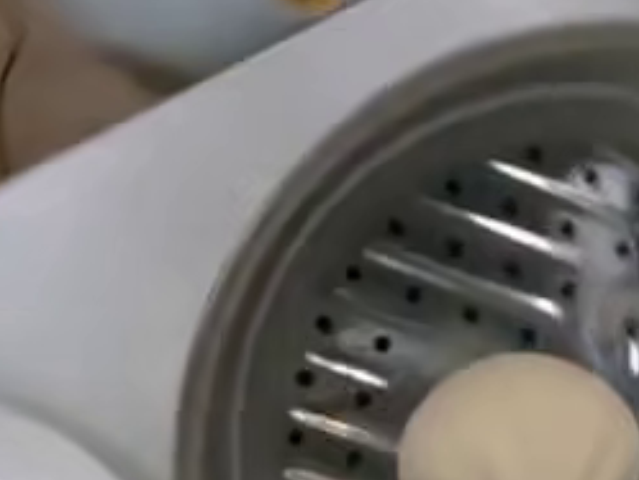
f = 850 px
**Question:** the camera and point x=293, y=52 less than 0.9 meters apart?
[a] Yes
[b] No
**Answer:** a

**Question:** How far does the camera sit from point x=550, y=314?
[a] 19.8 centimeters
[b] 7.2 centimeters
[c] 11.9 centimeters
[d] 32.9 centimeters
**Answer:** d

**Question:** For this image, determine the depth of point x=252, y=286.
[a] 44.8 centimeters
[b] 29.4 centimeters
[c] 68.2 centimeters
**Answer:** b

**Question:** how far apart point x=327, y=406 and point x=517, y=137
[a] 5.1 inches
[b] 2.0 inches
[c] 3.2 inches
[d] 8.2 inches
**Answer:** a

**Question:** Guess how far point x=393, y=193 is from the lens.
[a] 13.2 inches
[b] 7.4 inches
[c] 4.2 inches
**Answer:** a

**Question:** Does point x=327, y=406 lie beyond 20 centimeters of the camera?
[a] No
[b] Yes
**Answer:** b

